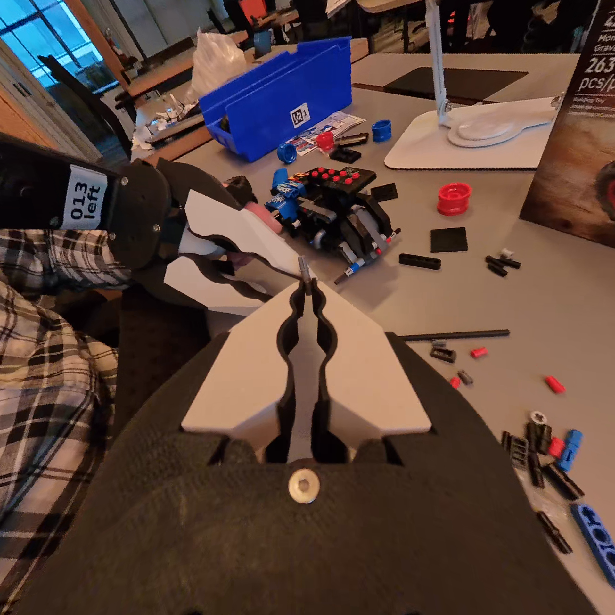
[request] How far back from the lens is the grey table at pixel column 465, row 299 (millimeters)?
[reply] The camera is 219 mm from the grey table at pixel column 465, row 299.
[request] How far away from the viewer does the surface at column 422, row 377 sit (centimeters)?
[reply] About 7.7 cm from the camera.
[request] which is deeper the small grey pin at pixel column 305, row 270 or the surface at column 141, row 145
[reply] The surface at column 141, row 145, I'd say.
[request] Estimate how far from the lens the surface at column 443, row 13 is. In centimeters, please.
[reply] Looks like 186.0 cm.
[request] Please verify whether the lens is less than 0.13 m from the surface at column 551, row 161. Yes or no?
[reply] no
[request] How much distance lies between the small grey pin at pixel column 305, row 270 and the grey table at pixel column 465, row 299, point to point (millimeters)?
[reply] Somewhere around 153 mm.
